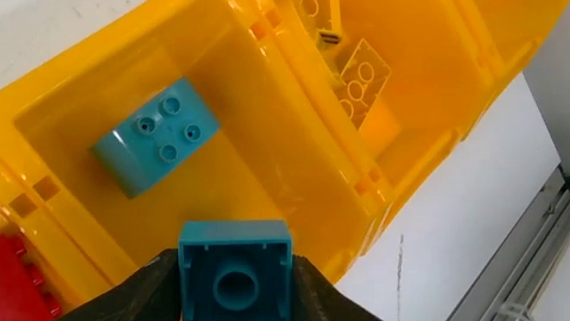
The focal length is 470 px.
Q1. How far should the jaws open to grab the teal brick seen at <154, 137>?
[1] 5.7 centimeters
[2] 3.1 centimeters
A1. [2] 3.1 centimeters

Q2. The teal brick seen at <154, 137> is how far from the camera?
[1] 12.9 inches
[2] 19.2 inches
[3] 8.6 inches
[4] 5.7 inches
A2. [3] 8.6 inches

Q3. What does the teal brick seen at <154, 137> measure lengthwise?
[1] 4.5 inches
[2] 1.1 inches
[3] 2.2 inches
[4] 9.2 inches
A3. [3] 2.2 inches

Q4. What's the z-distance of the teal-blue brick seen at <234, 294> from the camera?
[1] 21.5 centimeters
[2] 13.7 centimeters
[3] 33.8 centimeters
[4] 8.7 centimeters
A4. [2] 13.7 centimeters

